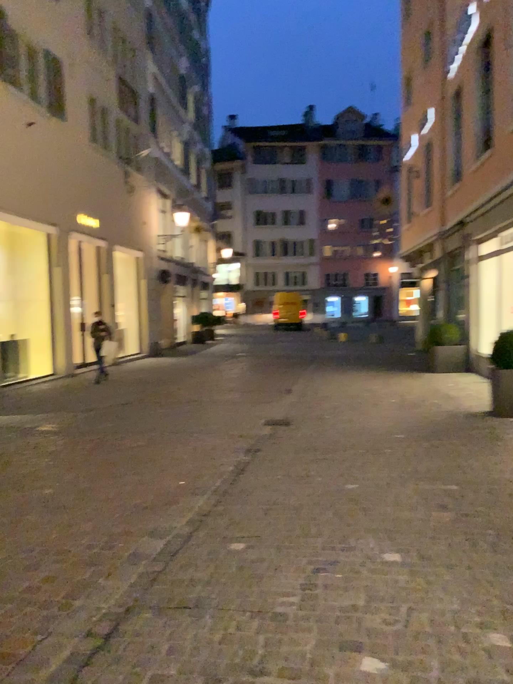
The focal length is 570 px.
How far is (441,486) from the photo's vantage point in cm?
414

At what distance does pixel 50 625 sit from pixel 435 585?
1.79 metres

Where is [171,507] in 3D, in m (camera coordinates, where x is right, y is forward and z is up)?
(-0.60, 4.02, -1.23)

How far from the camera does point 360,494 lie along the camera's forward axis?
162 inches

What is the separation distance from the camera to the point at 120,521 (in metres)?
3.76

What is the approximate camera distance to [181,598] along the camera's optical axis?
2.72m

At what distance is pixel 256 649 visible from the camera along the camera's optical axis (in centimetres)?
226

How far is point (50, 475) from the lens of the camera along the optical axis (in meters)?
4.74

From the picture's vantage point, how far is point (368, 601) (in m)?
2.60

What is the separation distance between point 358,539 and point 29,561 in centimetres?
187

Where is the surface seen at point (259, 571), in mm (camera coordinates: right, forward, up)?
(20, 2969, -1244)

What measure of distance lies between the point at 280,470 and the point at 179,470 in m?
0.89

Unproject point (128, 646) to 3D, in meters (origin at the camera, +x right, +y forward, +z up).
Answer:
(-0.52, 2.33, -1.29)

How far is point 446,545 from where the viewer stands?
3.16m

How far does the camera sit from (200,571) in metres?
3.01
